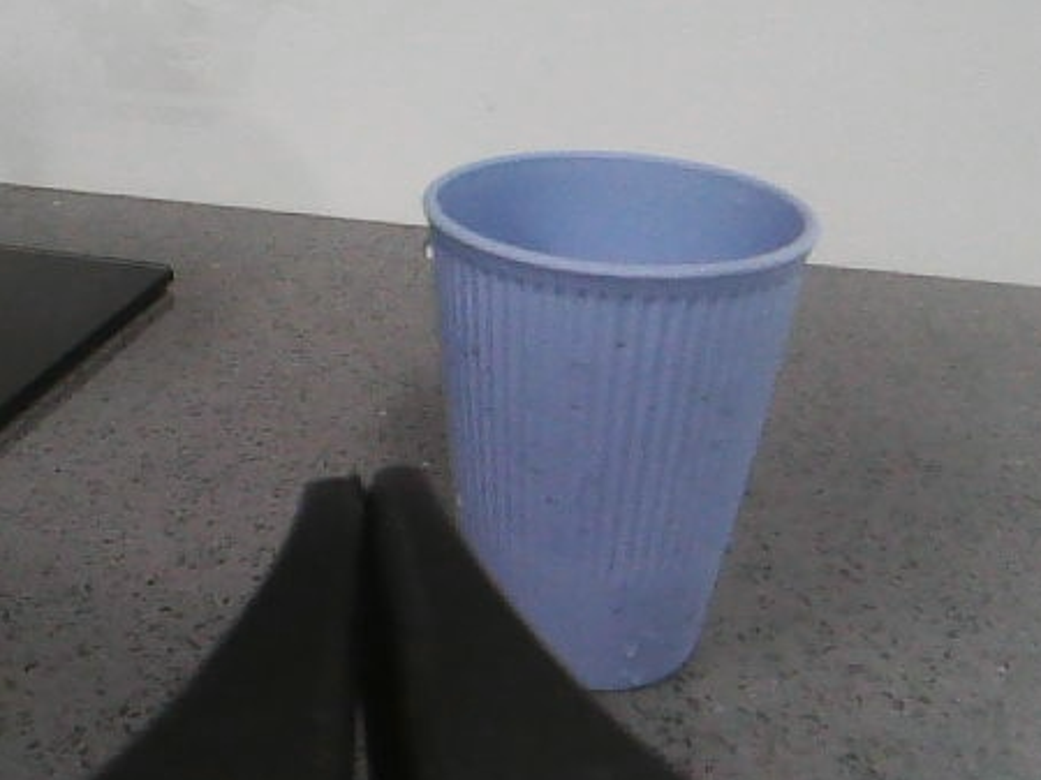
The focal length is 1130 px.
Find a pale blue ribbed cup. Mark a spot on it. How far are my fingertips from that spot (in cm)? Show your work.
Where the fingertips would meet: pixel (383, 556), depth ~ 11.7 cm
Pale blue ribbed cup: pixel (616, 285), depth ~ 20.8 cm
Forward = object depth - fingertip depth = 20.8 - 11.7 = 9.1 cm
Right of the fingertips ~ 4.3 cm
Down from the fingertips ~ -2.5 cm
Straight-line distance = sqrt(forward**2 + right**2 + down**2) = sqrt(9.1**2 + 4.3**2 + (-2.5)**2) = 10.4 cm
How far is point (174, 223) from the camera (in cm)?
55.3
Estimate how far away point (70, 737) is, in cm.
24.2
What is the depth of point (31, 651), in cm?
26.7
